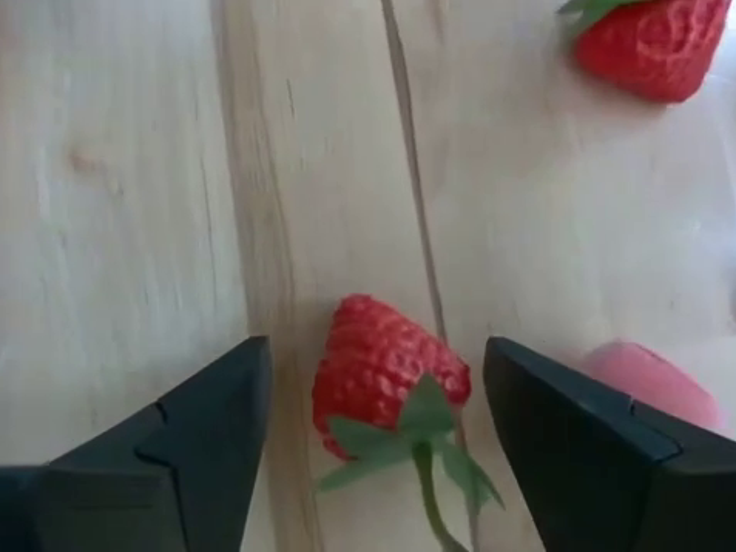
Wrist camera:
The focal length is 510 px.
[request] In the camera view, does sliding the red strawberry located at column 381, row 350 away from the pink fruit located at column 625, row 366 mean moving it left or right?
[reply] Left.
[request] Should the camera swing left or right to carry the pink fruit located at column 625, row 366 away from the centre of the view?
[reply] Left.
